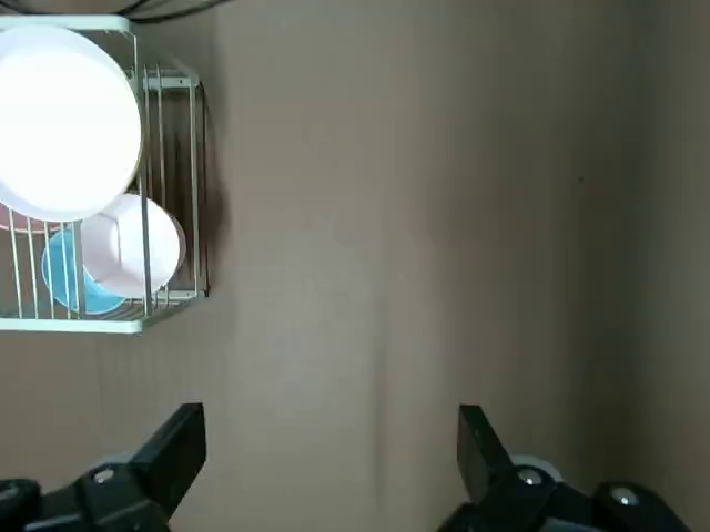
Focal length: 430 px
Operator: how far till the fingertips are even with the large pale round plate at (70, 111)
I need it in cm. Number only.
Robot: 29.2
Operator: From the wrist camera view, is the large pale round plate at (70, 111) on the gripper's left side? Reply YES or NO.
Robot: YES
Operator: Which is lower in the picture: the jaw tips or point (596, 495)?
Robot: point (596, 495)
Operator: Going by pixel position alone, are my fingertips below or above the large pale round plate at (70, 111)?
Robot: below
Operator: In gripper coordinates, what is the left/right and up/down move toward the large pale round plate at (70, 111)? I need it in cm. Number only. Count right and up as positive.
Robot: (-28.5, 17.6)
